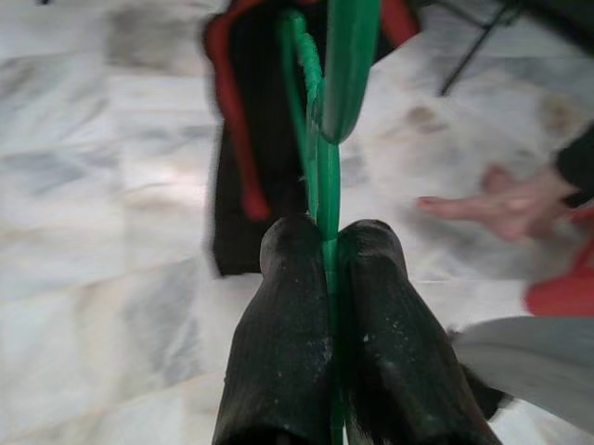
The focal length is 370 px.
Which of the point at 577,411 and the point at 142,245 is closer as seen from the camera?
the point at 577,411

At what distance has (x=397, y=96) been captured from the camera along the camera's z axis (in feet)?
3.40

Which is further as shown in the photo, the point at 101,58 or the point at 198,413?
the point at 101,58

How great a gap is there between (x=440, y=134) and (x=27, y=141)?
103.1 cm

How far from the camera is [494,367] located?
35.9 cm

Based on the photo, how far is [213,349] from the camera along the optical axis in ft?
2.47

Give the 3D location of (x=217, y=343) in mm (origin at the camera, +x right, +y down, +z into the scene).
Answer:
(-161, 239, 758)

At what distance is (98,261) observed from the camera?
79.7 centimetres

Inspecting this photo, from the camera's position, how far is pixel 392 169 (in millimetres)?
942

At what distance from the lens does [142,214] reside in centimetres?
83.7

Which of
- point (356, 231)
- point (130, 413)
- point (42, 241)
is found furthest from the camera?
point (42, 241)

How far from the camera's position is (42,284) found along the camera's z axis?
0.78 metres

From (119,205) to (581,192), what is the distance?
90.0cm

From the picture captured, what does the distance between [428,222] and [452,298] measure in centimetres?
18.3

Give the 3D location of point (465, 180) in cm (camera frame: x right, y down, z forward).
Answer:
(43.5, -11.8, 95.8)

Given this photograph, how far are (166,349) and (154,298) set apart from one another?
108 millimetres

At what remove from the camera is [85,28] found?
39.59 inches

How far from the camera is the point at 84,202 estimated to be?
83.7 cm

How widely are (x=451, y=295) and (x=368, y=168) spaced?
36.0cm

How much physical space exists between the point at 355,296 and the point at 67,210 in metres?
0.93

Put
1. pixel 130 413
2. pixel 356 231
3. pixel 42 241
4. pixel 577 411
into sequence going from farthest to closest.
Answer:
pixel 42 241, pixel 130 413, pixel 577 411, pixel 356 231

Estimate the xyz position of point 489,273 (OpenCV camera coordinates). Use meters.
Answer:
(0.451, 0.110, 0.867)

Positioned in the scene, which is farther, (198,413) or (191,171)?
(191,171)
